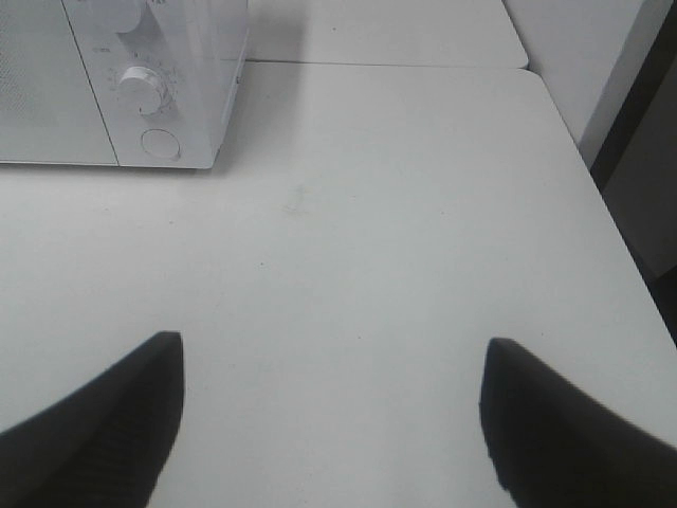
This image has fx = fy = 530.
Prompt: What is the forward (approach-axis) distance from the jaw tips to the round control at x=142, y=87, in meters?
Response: 0.357 m

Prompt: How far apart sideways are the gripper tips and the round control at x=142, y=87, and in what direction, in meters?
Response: 0.155 m left

